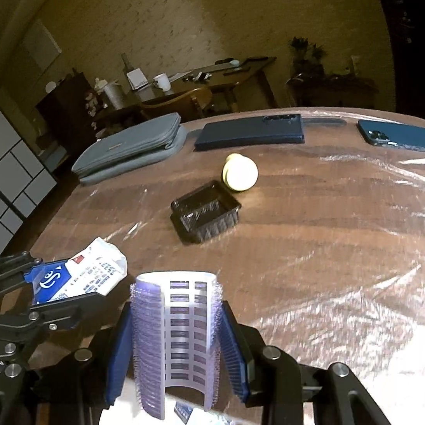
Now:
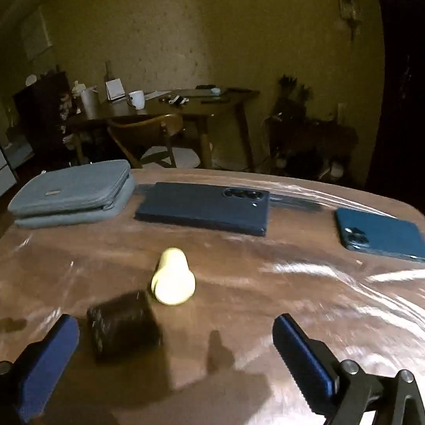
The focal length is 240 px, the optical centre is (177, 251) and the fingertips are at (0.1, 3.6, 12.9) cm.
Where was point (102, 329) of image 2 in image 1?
[186, 217]
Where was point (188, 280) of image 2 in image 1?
[252, 167]
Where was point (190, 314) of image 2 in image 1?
[258, 195]
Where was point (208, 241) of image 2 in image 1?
[260, 152]
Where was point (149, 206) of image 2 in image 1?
[204, 139]
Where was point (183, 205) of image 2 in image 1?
[232, 132]
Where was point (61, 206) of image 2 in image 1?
[126, 153]
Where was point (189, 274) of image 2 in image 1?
[249, 164]
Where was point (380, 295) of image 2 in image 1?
[409, 173]
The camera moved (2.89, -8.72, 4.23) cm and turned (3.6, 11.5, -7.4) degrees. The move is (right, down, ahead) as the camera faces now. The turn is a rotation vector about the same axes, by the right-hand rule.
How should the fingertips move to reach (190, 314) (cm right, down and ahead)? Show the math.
Same point in image 1: (258, 195)
Lens distortion: small
With the camera's turn undone = (258, 195) rotated by (-3.6, -11.5, 7.4) degrees = (212, 220)
Parallax in y = 220 - 314 = -94 px
Pixels from centre = 220 - 251 = -31 px
Depth = (focal length * move down - pixels from centre * move ahead) / parallax = (240 * (-8.72) - (-31) * 4.23) / (-94) = (-2092.8 - (-131.13)) / (-94) = -1961.67 / (-94) = 20.9 cm
Right of the camera = (x - centre x) * depth / focal length = (190 - 177) * 20.9 / 240 = 1.1 cm
Down from the camera = (y - centre y) * depth / focal length = (314 - 251) * 20.9 / 240 = 5.5 cm
From the fingertips = (right, down, depth) - fingertips = (1.1, 5.5, 20.9) - (0.1, 3.6, 12.9) = (1.0, 1.9, 8.0) cm
Between the fingers? no
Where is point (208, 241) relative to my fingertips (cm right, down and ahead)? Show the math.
Same point in image 1: (260, 152)
Lens distortion: too large to triangulate
Estimated depth: about 25.6 cm
Right of the camera = (x - centre x) * depth / focal length = (208 - 177) * 25.6 / 240 = 3.3 cm
Down from the camera = (y - centre y) * depth / focal length = (241 - 251) * 25.6 / 240 = -1.1 cm
From the fingertips = (right, down, depth) - fingertips = (3.3, -1.1, 25.6) - (0.1, 3.6, 12.9) = (3.2, -4.7, 12.7) cm
Between the fingers? no
